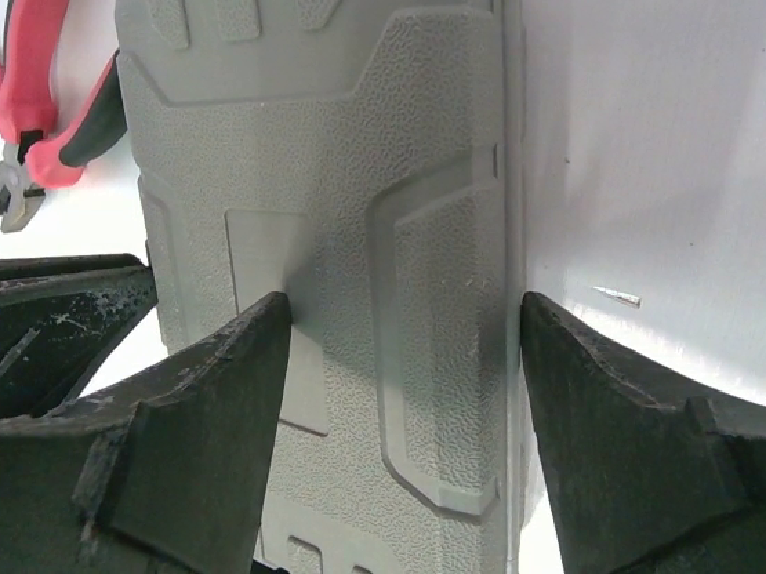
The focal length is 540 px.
1. How far would the fingers have to move in a straight line to touch the pliers @ <13, 97> in meters? A rough figure will do. Leave out the unit.
0.22
2. What's the approach distance from the fingertips to the grey case @ <322, 77> in meters? A rough figure will do. Leave out the unit.
0.03
3. What direction, left or right, puts the gripper in line with the grey case @ <322, 77>?
left
